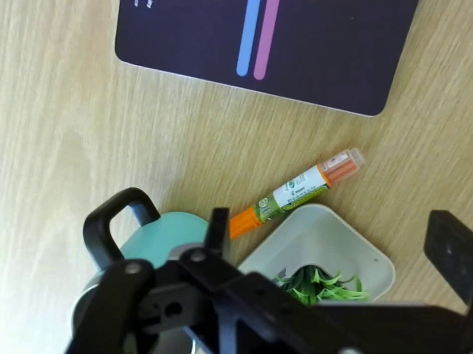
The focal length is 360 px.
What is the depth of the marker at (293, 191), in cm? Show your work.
Physical size: about 2.2 cm
Opposite edges: (288, 181), (300, 204)
Size in pixels = sqrt((300 - 288)^2 + (204 - 181)^2) = 26 px
Depth = focal length * physical size / size in pixels = 360 * 2.2 / 26 = 30.5 cm
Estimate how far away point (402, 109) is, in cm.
28.3
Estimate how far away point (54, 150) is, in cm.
32.1
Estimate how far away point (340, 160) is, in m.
0.291
